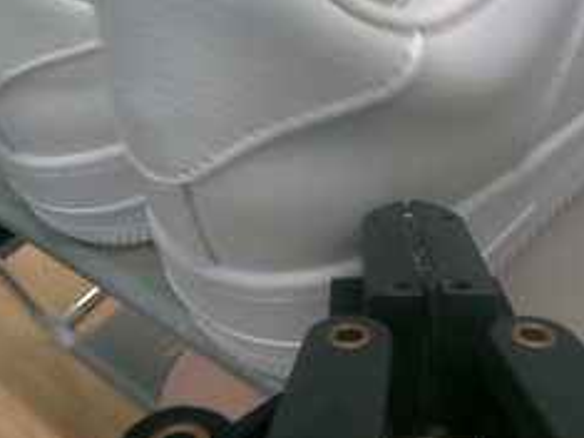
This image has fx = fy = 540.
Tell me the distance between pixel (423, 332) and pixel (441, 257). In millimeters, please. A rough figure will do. 13 millimeters
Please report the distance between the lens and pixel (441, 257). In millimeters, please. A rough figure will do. 84 millimeters
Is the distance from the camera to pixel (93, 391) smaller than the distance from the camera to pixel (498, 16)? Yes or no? no
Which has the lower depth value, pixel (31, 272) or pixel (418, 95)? pixel (418, 95)
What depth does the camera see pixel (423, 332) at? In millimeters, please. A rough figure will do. 77 millimeters
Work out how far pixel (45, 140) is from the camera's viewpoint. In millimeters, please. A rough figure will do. 164 millimeters
